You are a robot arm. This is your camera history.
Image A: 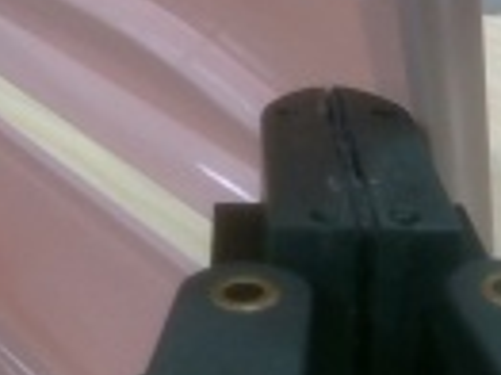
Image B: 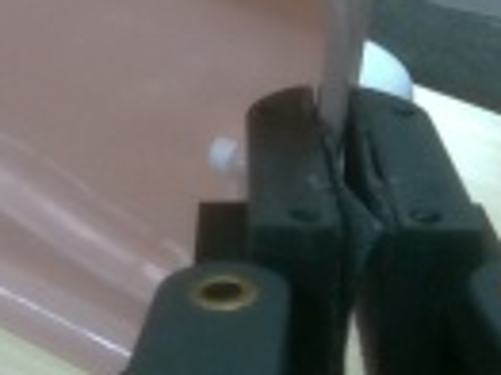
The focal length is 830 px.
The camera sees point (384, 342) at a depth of 3 inches.
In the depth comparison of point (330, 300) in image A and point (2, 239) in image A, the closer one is point (330, 300) in image A.
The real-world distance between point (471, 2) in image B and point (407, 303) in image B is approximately 65 inches.
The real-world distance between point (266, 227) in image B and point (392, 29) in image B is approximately 60 inches.
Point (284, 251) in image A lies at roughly 3 inches from the camera.
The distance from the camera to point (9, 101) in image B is 8 inches.
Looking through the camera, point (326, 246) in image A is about 3 inches away.
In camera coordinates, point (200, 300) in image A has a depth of 3 inches.
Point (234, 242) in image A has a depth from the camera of 4 inches.
